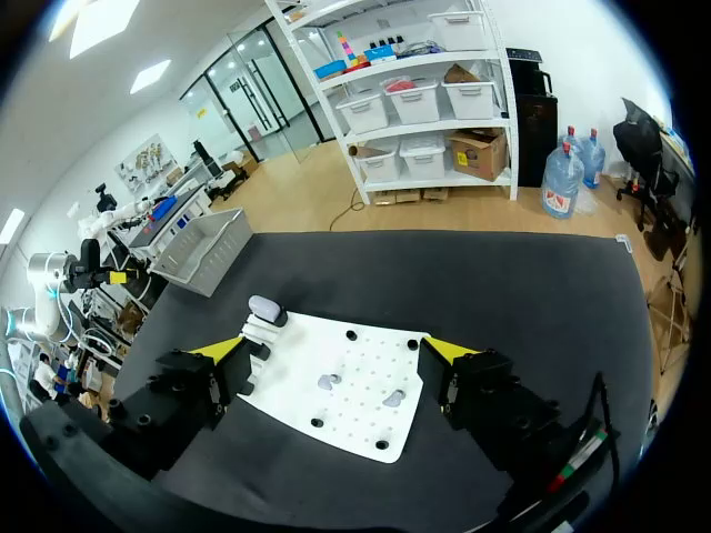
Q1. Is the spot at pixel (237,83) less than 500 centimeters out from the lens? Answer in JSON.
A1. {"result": true}

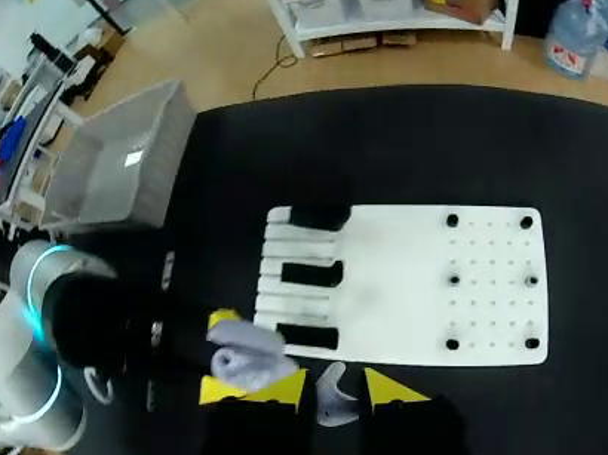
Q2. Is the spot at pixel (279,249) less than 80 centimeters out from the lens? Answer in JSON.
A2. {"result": true}

